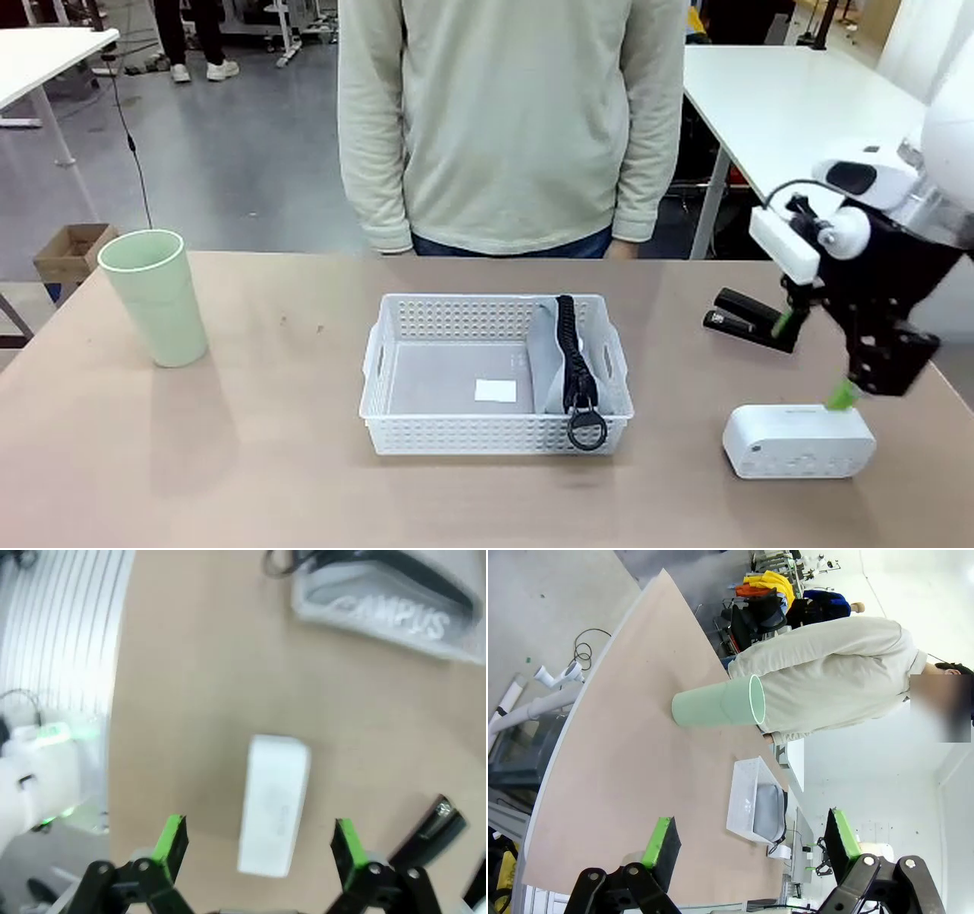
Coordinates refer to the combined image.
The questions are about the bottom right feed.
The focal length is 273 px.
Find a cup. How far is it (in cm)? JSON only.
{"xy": [717, 705], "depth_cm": 45.6}
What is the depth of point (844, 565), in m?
4.708
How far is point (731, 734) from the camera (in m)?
0.752
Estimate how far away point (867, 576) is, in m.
4.164
